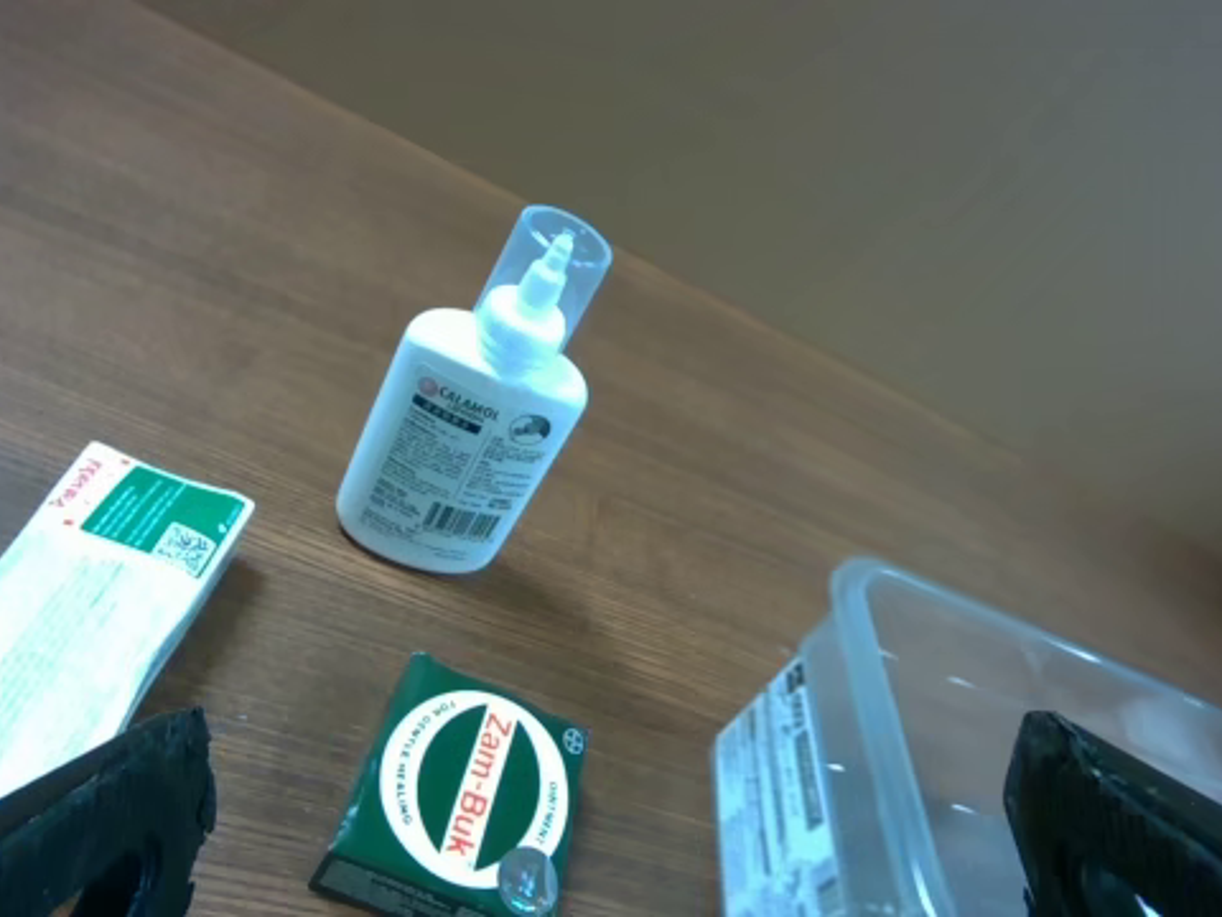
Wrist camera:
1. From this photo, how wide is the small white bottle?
0.061 metres
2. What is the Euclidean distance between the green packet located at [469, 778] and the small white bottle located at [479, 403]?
0.110 metres
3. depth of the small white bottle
0.259 metres
